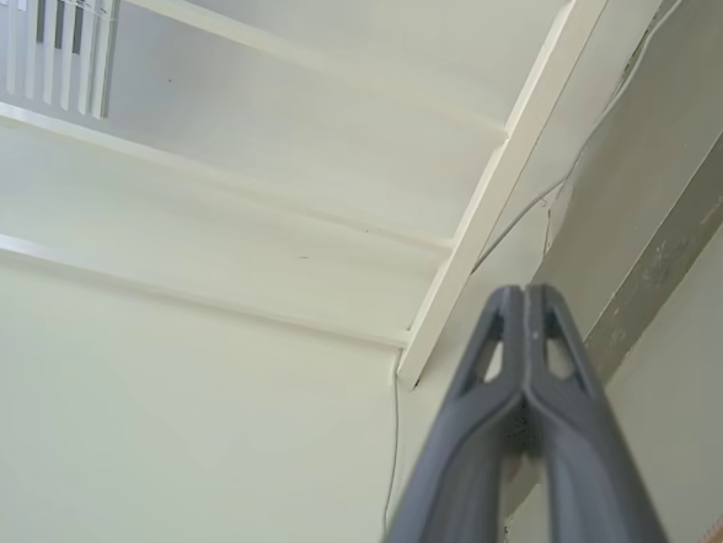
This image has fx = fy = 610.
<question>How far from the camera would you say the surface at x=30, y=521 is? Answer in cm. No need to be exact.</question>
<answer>Depth: 91cm.</answer>
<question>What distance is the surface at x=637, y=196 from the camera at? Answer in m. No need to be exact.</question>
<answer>0.73m.</answer>
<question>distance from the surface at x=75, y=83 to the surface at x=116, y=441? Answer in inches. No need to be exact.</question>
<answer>I get 21in.</answer>
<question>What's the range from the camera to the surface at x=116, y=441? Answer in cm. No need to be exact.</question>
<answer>Estimated at 94cm.</answer>
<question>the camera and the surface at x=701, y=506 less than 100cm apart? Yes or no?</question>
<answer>yes</answer>
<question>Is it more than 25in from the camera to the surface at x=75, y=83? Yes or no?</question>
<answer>yes</answer>
